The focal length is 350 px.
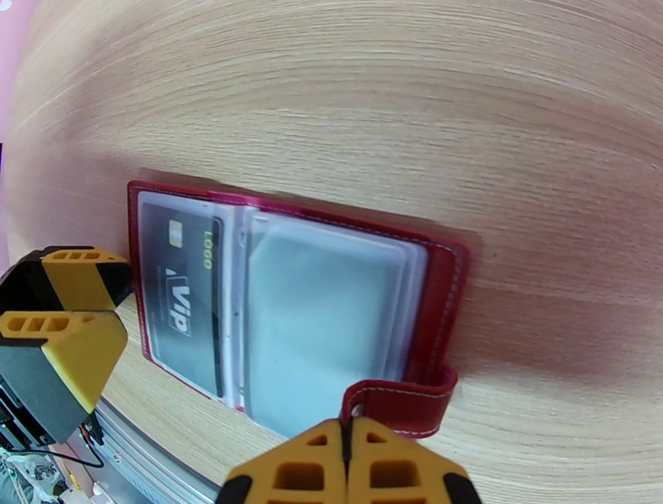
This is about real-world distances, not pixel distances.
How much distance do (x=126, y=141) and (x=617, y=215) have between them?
222 mm

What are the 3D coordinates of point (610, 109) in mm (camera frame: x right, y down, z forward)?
(80, -45, 72)

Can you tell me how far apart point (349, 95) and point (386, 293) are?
64 mm

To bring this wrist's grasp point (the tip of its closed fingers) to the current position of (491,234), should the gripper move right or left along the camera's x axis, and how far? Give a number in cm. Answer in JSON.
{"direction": "right", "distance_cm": 4.1}

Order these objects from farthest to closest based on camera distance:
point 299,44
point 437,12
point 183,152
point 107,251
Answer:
point 107,251
point 183,152
point 299,44
point 437,12

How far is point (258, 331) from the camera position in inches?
5.08

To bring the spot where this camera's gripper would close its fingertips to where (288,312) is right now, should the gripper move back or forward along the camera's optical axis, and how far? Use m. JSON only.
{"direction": "forward", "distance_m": 0.031}

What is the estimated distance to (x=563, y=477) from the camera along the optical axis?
0.332 ft

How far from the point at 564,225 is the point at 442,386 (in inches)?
2.40

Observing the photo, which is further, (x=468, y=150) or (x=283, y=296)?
(x=283, y=296)

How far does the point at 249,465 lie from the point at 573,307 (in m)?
0.101

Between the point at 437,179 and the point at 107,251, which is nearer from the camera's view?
the point at 437,179

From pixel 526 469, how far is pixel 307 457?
0.330 feet

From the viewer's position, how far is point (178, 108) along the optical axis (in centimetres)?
13.3

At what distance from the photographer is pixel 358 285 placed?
0.110m

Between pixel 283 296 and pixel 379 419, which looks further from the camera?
pixel 283 296

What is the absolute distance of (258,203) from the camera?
0.124 meters

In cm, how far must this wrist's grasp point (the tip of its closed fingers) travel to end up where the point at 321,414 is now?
3.9

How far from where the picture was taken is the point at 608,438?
91 mm

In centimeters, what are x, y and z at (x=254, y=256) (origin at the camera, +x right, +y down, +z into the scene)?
(-3.2, -0.1, 12.2)

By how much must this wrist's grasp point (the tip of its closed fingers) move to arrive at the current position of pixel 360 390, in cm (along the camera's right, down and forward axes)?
(0.2, -1.2, 0.4)

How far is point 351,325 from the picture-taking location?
113 millimetres

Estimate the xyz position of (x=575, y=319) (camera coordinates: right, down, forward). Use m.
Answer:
(0.074, 0.019, 0.091)

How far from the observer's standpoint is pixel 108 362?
0.112 m

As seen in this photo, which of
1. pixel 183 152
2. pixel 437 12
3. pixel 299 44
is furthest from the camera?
pixel 183 152

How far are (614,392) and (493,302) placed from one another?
6.3cm

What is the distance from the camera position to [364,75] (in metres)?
0.101
